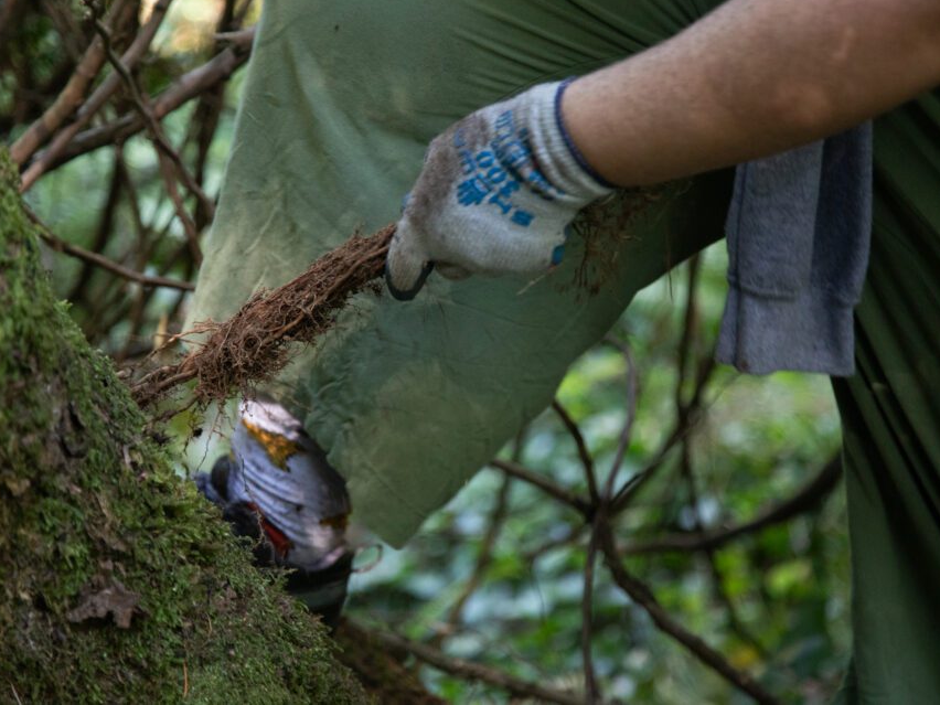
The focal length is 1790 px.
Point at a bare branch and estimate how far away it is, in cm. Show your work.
Pixel: (156, 135)
Edges: (92, 3), (198, 262)
Size in pixels = √((198 - 92)² + (262 - 3)²) = 280 px
Real size ≈ 23.9 cm
Depth = focal length × real size / size in pixels = 1790 × 23.9 / 280 = 152.8 cm
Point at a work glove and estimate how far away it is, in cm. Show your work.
Pixel: (493, 195)
Edges: (390, 290), (567, 83)
Size in pixels = √((567 - 390)² + (290 - 83)²) = 272 px
Real size ≈ 16.0 cm
Depth = focal length × real size / size in pixels = 1790 × 16.0 / 272 = 105.3 cm
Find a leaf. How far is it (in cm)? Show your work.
Pixel: (108, 605)
Edges: (67, 612), (139, 599)
Size in pixels = √((139 - 67)² + (612 - 599)²) = 73 px
Real size ≈ 3.9 cm
Depth = focal length × real size / size in pixels = 1790 × 3.9 / 73 = 95.6 cm
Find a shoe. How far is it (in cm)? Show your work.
Pixel: (286, 505)
Edges: (241, 406), (338, 618)
Size in pixels = √((338 - 241)² + (618 - 406)²) = 233 px
Real size ≈ 16.4 cm
Depth = focal length × real size / size in pixels = 1790 × 16.4 / 233 = 126.0 cm
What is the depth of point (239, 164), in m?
1.244
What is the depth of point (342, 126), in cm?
120.9
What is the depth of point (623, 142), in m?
0.992
